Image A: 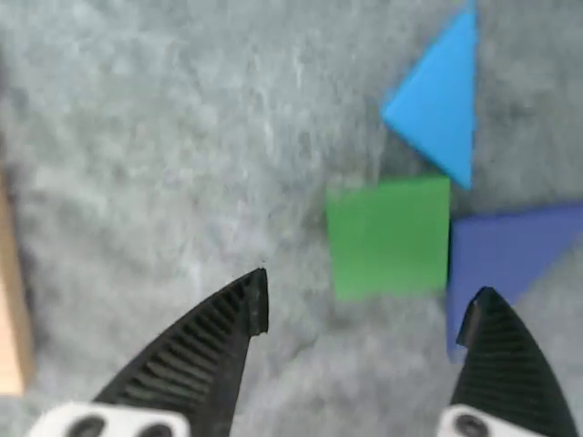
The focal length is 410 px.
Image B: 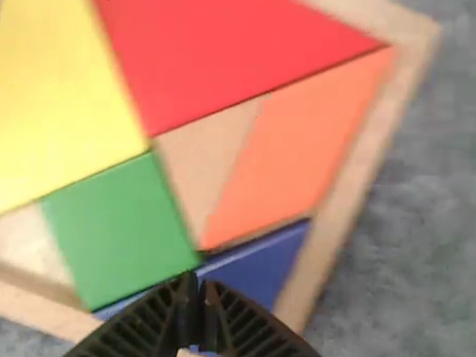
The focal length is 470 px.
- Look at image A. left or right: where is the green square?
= right
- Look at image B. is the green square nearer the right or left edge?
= left
